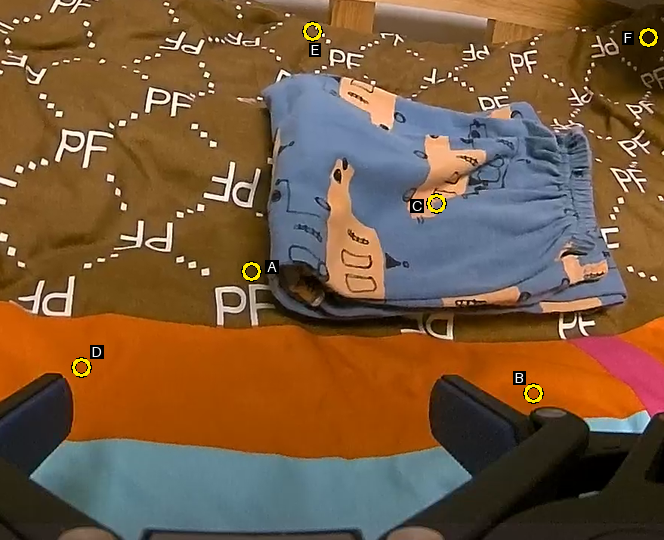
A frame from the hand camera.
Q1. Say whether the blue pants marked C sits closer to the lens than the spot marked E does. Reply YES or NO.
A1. YES

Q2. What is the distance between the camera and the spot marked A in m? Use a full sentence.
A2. Measured from the camera, the spot marked A is 0.298 metres away.

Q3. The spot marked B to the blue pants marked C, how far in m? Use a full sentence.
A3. A straight line from the spot marked B to the blue pants marked C would be 0.123 metres long.

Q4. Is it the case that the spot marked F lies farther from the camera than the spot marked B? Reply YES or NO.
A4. YES

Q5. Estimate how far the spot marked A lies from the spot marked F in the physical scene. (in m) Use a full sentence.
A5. Taking depth into account, the spot marked F and the spot marked A are 0.510 metres apart.

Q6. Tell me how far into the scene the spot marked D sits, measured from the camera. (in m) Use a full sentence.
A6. In this image, the depth of the spot marked D is roughly 0.228 metres.

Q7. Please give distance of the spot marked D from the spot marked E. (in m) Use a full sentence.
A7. The vector from the spot marked D to the spot marked E has a length of 0.403 metres.

